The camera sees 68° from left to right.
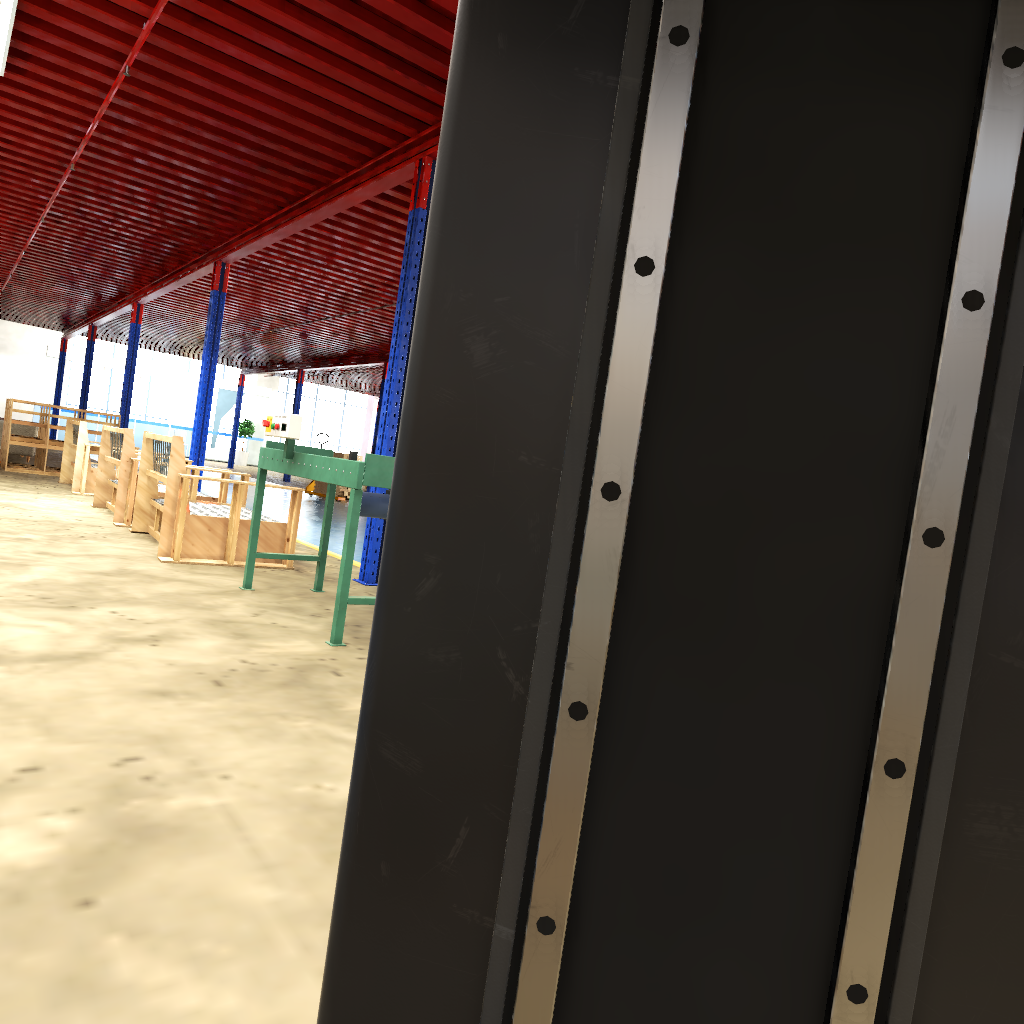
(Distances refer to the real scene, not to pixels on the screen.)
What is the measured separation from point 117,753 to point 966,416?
209.6 cm

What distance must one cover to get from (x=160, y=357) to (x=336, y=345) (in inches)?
658.03

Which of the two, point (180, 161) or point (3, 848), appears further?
point (180, 161)

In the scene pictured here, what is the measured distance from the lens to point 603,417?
20.1cm

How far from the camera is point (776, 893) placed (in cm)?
20.2

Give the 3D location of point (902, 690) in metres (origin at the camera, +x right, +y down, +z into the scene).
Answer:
(0.100, 0.046, 0.192)

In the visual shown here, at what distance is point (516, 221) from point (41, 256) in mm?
12845

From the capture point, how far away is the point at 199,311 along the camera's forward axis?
521.56 inches

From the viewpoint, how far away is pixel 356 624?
3719 millimetres

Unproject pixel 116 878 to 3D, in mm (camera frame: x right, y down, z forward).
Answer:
(-710, 658, 1352)

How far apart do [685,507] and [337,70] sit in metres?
4.921

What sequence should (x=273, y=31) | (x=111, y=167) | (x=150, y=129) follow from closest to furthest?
(x=273, y=31), (x=150, y=129), (x=111, y=167)

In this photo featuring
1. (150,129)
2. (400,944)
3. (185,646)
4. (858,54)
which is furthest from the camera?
(150,129)

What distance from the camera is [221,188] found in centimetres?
659.6

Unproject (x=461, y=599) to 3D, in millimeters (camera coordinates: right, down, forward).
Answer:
(-14, 25, 212)

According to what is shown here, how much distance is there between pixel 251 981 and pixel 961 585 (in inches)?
50.45

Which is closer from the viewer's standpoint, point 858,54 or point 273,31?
point 858,54

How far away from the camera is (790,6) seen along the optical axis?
19.7cm

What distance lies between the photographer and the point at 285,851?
1.525 meters

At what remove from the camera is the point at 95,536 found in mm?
5337

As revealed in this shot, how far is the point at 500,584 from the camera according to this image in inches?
8.28

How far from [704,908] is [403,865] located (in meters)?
0.084

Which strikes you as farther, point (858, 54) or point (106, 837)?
point (106, 837)
